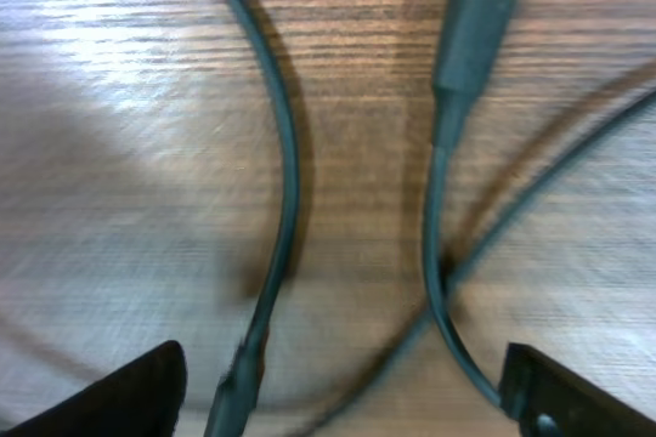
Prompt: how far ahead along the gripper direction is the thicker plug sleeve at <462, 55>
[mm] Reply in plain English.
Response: Along the tool axis, the thicker plug sleeve at <462, 55> sits beyond the tool tip by 23mm.

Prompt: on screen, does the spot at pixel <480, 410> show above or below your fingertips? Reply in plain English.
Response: In the photo, the spot at pixel <480, 410> is below the fingertips.

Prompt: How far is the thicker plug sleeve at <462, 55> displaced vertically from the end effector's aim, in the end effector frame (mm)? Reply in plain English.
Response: To line the gripper up with the thicker plug sleeve at <462, 55> in its own frame, it must move 68mm up.

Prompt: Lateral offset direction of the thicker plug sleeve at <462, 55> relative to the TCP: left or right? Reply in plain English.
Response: From the hand's current position, the thicker plug sleeve at <462, 55> is to the right.

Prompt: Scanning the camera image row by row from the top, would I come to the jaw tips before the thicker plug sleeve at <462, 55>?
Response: No.

